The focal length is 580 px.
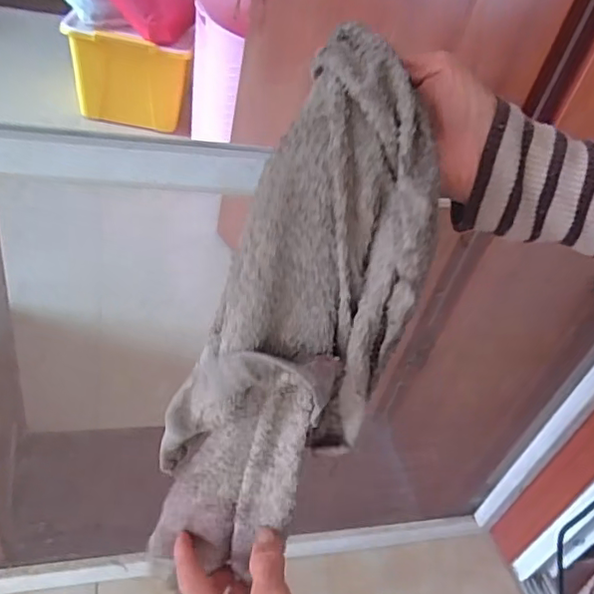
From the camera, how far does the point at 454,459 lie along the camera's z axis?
103.6 centimetres

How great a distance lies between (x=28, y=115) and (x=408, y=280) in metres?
1.872

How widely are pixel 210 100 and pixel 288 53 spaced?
0.429m

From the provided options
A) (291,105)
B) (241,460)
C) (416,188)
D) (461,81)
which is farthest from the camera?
(291,105)

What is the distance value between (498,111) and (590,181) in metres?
0.065

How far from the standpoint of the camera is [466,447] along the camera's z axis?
1020 mm

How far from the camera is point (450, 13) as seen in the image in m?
1.499

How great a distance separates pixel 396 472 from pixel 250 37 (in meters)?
1.065

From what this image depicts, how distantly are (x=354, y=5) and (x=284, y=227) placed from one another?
1.315 m

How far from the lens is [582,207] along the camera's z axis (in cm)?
33.2

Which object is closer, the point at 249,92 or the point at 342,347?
the point at 342,347

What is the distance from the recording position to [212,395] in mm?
312

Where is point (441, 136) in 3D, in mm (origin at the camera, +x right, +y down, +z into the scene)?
(80, -89, 323)

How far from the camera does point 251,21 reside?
1.366 m

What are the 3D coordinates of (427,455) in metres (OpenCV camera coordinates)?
(0.224, 0.274, 1.006)

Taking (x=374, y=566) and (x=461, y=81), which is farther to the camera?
(x=374, y=566)

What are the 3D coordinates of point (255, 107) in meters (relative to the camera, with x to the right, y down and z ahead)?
(-0.123, -0.565, 1.735)

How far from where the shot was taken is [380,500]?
107.4cm

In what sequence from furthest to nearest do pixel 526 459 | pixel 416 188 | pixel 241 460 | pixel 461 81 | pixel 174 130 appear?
pixel 174 130 → pixel 526 459 → pixel 241 460 → pixel 461 81 → pixel 416 188

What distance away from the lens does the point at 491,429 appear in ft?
3.273

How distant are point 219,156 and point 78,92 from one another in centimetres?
160.8

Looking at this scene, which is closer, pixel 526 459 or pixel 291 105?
pixel 526 459

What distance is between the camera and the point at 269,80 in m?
1.633
